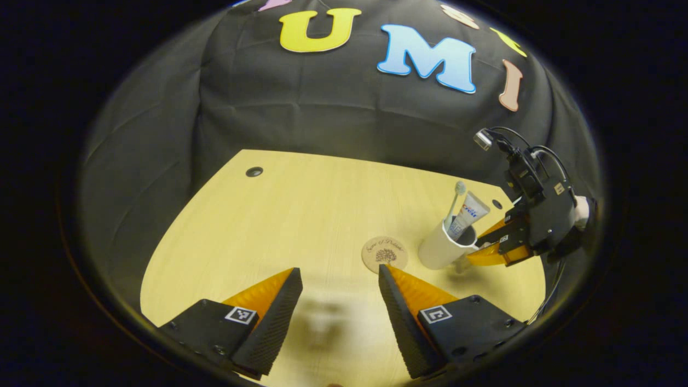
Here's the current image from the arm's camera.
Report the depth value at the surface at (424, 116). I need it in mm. roughly 581 millimetres
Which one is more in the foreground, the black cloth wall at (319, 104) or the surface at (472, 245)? the surface at (472, 245)
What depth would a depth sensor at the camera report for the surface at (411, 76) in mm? roughly 503 millimetres
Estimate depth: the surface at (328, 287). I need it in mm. roughly 268 millimetres
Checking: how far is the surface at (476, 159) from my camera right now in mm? roughly 618 millimetres
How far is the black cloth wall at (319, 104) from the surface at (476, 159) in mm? roughly 738 millimetres
